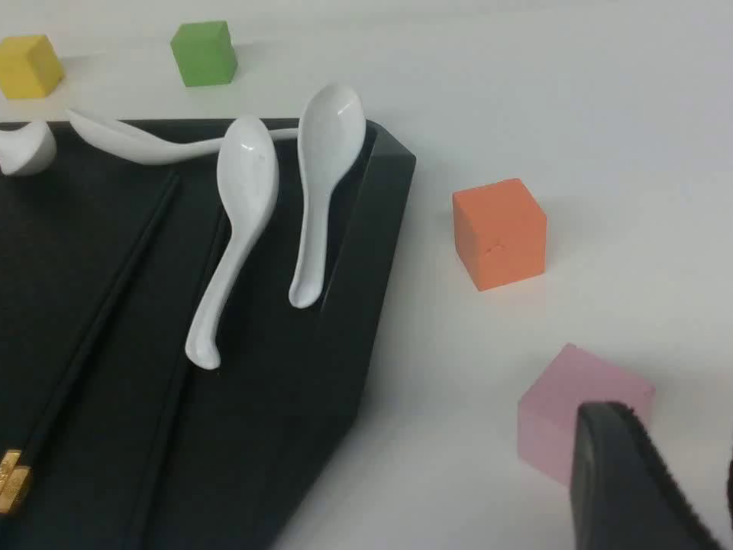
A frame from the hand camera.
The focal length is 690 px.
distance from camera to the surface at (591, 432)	10 cm
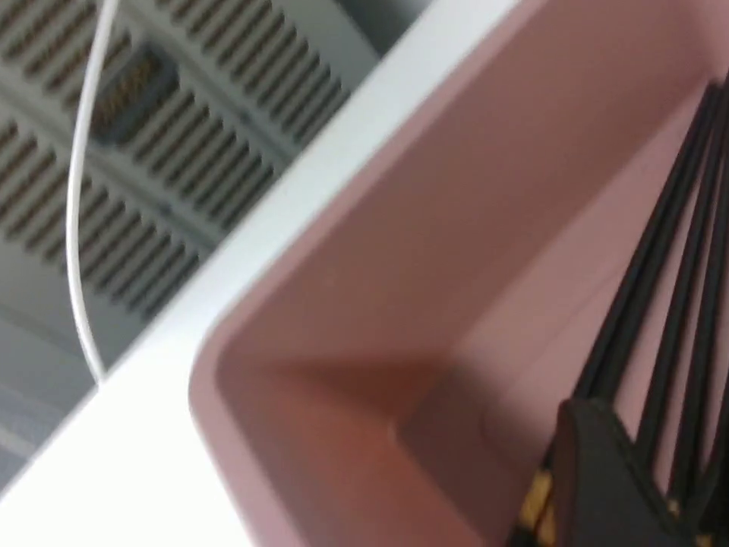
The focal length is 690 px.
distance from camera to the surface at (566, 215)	29 cm
